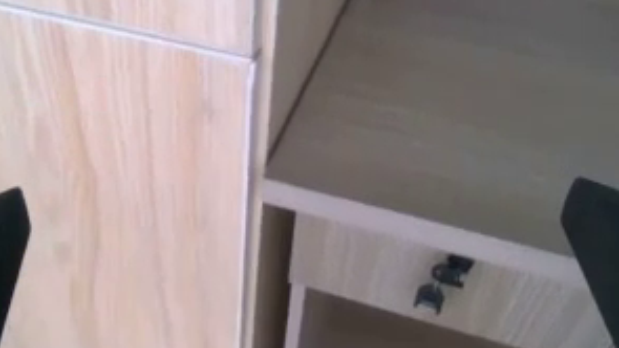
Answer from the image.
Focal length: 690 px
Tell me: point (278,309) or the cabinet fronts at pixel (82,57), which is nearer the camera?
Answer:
The closer one is the cabinet fronts at pixel (82,57).
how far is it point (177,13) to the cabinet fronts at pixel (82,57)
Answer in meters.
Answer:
Around 0.091 m, point to point.
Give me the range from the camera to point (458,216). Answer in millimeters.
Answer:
Roughly 531 mm from the viewpoint.
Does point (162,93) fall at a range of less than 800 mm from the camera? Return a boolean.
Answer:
True
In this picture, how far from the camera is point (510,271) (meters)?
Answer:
That's 0.550 m.
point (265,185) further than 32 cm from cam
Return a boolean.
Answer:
True
